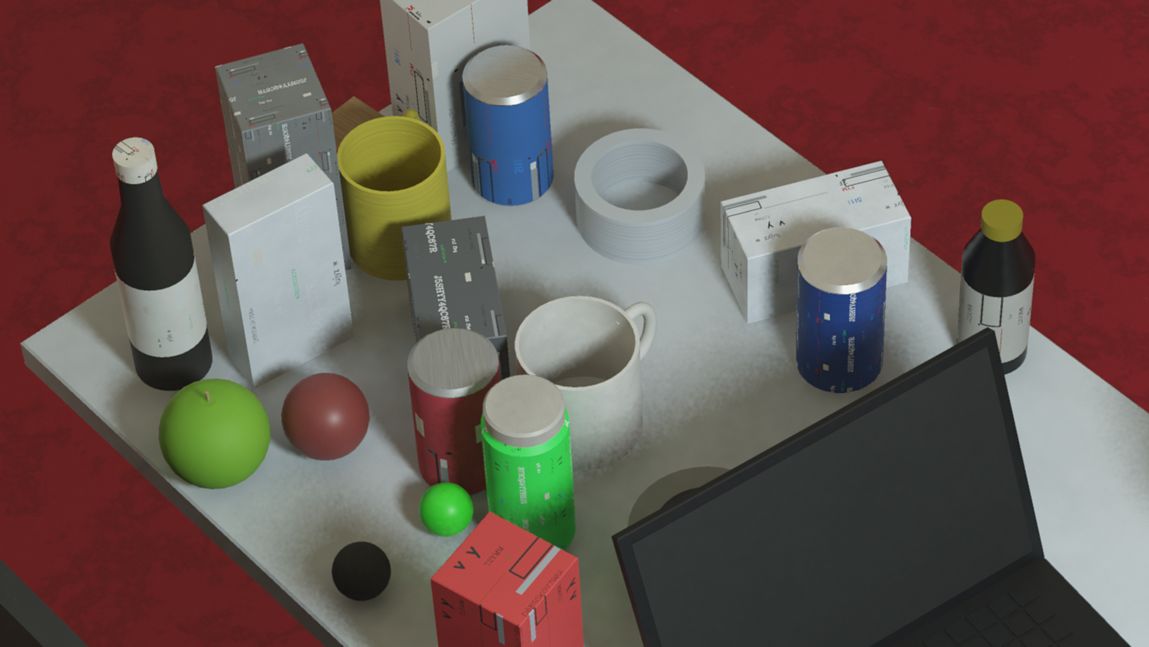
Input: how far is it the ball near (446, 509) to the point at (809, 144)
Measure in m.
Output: 1.56
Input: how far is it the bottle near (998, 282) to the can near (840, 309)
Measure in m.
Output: 0.12
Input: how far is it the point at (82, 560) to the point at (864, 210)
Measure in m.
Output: 1.28
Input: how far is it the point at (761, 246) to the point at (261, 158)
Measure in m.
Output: 0.38
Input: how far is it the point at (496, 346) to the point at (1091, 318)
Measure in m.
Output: 1.38
